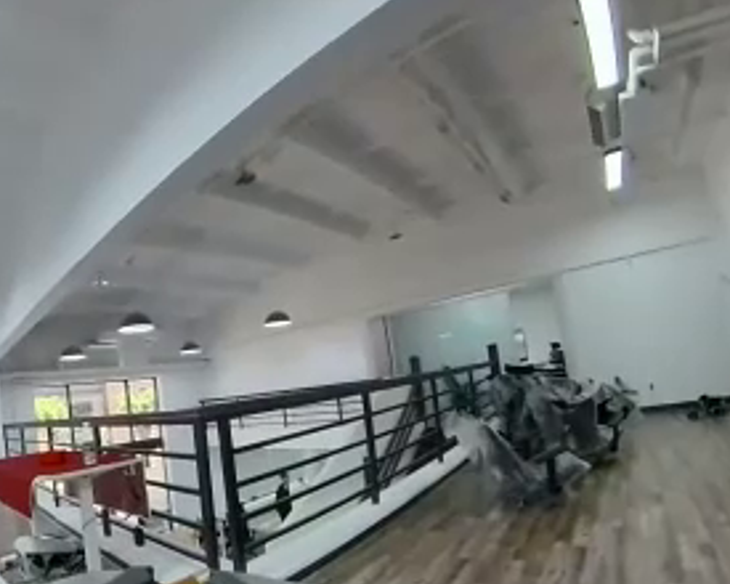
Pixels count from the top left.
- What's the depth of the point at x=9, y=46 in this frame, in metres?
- 1.887m.
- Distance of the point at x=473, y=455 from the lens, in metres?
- 2.912m.
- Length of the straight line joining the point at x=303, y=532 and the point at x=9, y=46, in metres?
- 3.900m.
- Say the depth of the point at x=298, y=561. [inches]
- 74.8in.
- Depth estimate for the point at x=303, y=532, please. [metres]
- 2.290m.
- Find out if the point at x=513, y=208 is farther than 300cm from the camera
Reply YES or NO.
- YES.
